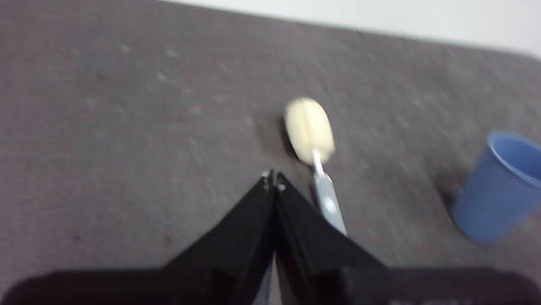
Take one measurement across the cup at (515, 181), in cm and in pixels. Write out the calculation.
Physical size ≈ 12.3 cm
Endpoints: (480, 241), (537, 145)
Apparent size = √((537 − 480)² + (241 − 145)²) = 112 px
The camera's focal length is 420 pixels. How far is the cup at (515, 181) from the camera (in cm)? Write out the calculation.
Distance from the camera = focal length × physical size ÷ apparent size = 420 × 12.3 ÷ 112 = 46.1 cm
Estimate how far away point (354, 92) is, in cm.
68.2
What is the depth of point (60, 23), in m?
0.61
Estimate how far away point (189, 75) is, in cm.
59.2
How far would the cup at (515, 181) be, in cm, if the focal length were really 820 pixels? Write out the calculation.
Distance from the camera = focal length × physical size ÷ apparent size = 820 × 12.3 ÷ 112 = 90.1 cm
